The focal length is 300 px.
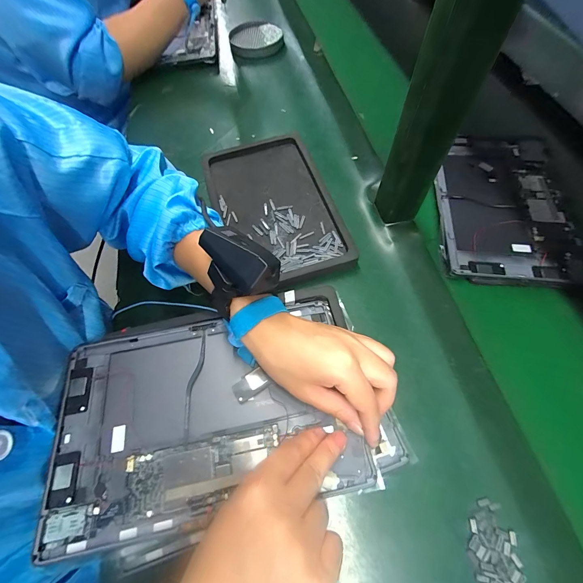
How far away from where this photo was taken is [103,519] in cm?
22.5

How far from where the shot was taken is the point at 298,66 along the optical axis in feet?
1.910

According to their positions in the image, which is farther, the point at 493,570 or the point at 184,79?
the point at 184,79

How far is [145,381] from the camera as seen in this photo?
11.17 inches

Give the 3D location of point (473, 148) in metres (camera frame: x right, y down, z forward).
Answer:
(0.273, -0.214, 0.451)

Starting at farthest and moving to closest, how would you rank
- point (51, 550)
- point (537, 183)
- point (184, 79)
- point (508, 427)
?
point (184, 79) > point (537, 183) > point (508, 427) > point (51, 550)

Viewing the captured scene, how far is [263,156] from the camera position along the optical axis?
45.3 centimetres

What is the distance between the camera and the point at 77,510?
8.97 inches

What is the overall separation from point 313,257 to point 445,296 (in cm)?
15.9

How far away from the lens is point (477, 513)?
0.254 m

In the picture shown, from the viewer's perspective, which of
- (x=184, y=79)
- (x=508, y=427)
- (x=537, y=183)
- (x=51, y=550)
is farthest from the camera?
(x=184, y=79)

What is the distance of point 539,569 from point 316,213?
1.298 feet

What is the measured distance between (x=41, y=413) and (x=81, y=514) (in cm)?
8.3

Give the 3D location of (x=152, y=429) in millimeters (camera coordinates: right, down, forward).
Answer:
(-121, 120, 261)

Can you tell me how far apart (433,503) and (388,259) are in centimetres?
25.0

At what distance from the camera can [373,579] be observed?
0.240m

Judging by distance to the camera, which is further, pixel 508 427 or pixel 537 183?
pixel 537 183

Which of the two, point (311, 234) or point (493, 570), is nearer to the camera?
point (493, 570)

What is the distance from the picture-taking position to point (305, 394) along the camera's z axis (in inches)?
9.41

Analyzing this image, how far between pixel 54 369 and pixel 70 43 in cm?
52.0

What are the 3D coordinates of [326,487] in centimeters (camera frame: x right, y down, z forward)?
(2.7, 15.1, 23.2)

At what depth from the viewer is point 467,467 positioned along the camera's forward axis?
0.886 ft

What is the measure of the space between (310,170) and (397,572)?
0.444 metres
